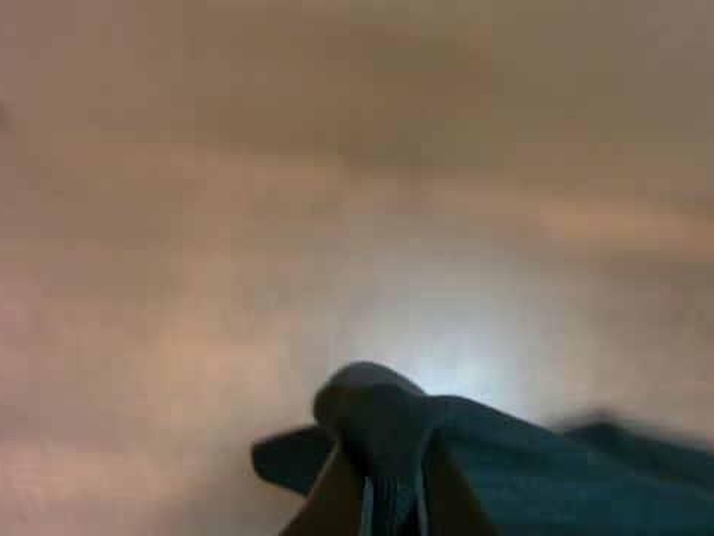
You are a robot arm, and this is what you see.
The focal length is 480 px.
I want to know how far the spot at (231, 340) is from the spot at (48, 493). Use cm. Approx. 21.2cm
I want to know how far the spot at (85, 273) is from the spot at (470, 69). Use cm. Approx. 46.6cm
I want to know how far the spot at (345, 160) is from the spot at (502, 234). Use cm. Approx. 22.4cm
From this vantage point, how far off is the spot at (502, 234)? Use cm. Approx. 60.9cm
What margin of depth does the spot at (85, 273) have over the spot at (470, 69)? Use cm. Approx. 10.7cm
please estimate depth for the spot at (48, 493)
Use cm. Approx. 47.5cm
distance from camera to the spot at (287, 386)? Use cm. Approx. 52.3cm
